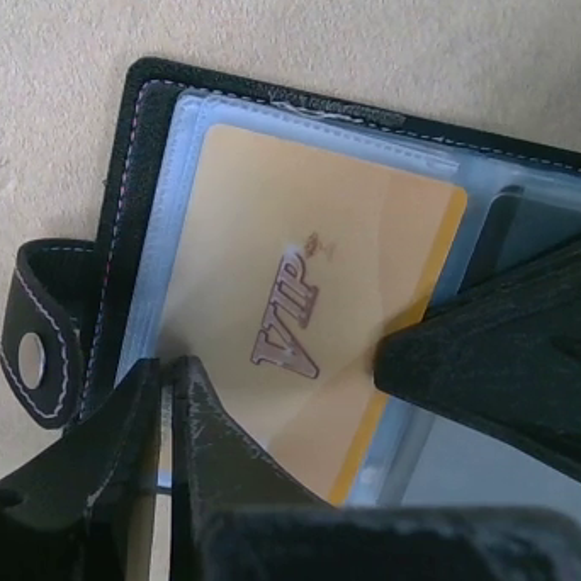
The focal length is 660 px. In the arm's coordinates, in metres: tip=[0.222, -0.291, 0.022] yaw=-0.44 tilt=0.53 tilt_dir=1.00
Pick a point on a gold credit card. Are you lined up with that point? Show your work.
Gold credit card: at (315, 250)
Going straight down, the gripper lands at: (165, 353)
Error right in the picture ≈ 0.032 m
Error up in the picture ≈ 0.028 m
Picture right, in the arm's axes = (cos(yaw), sin(yaw)) = (cos(-0.44), sin(-0.44)) = (0.905, -0.426)
Picture up, in the arm's axes = (-sin(yaw), cos(yaw)) = (0.426, 0.905)
Move = error right · picture right + error up · picture up = 0.032 · (0.905, -0.426) + 0.028 · (0.426, 0.905) = (0.041, 0.012) m
Goal = tip + move = (0.222, -0.291) + (0.041, 0.012) = (0.263, -0.279) m
Distance to move = √(0.041² + 0.012²) = 0.043 m
Lined up (within 0.02 m)? 0.043 ≥ 0.02, so no
